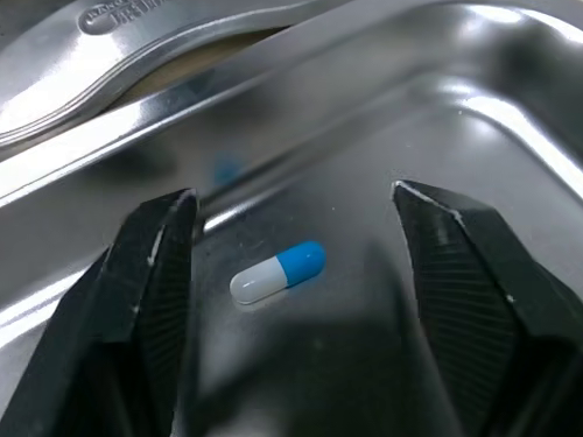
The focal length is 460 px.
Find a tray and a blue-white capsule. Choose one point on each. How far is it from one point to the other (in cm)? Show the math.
Tray: at (478, 87), depth ≈ 12.6 cm
Blue-white capsule: at (300, 262), depth ≈ 11.0 cm
Offset in the image plane ≈ 6.9 cm
Depth offset = 12.6 − 11.0 = 1.6 cm
Distance = √(offset in the image plane² + depth offset²) = √(6.9² + 1.6²) = 7.1 cm
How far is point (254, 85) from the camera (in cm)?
11.4
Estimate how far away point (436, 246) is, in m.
0.084
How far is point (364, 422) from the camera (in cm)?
9.3
